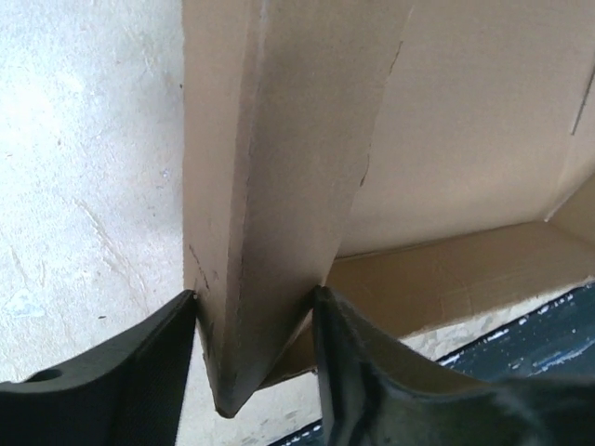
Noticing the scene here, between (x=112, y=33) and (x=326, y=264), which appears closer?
(x=326, y=264)

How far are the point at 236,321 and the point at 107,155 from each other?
0.371 ft

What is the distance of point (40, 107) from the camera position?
0.16 m

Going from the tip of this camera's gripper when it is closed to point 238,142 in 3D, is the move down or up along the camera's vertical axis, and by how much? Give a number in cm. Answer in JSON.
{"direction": "up", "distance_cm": 4.4}

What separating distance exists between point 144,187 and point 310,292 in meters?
0.11

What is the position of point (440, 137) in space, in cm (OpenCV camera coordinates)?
(7.6, -4.5, 21.6)

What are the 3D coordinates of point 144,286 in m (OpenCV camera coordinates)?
(-0.082, 0.034, 0.210)

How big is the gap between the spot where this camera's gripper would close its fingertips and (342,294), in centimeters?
5.9

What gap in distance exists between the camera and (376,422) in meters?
0.06

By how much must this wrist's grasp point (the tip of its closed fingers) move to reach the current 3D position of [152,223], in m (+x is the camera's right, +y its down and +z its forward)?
(-0.060, -0.025, 0.051)

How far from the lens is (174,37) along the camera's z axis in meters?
0.17

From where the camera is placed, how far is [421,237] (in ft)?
0.79

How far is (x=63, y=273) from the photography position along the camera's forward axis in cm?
19.3

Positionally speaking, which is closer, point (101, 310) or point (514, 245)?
point (101, 310)

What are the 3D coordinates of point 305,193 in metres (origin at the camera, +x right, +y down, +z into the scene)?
(0.002, -0.008, 0.108)

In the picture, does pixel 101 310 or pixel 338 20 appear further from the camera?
pixel 101 310

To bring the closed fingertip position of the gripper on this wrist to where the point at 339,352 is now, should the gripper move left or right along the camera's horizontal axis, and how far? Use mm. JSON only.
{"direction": "right", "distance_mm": 24}

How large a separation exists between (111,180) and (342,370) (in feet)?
0.48

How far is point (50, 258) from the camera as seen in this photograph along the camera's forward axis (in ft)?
0.62

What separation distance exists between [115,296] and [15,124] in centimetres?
9.5

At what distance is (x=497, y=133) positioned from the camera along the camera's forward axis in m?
0.23

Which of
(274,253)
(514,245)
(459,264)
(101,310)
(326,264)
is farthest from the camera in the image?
(514,245)

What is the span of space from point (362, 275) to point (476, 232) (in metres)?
0.10

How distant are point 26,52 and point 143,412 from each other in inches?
6.03

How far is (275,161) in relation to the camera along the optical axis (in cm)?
9.6

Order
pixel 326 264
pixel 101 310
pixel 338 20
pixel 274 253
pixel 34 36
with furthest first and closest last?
pixel 101 310 > pixel 34 36 > pixel 326 264 > pixel 274 253 > pixel 338 20

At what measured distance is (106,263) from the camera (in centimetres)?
19.9
